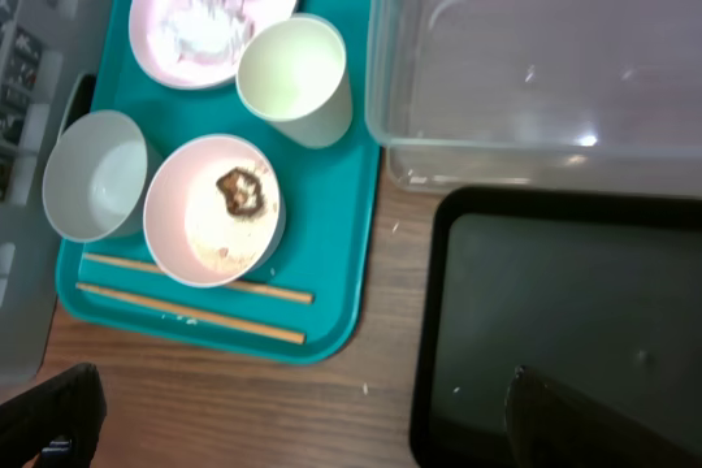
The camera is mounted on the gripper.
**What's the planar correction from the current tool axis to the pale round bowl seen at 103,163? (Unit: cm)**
Left by 20.5 cm and down by 4.2 cm.

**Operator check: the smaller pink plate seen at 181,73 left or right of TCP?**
Left.

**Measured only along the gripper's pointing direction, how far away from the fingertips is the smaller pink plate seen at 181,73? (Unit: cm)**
36.7 cm.

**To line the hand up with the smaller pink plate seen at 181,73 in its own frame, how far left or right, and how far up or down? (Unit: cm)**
Left by 12.2 cm and up by 4.2 cm.

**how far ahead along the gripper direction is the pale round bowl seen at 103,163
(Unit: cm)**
34.3 cm.

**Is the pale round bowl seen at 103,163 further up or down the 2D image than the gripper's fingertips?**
Up.

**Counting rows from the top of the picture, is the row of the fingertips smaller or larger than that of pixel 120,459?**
Smaller.

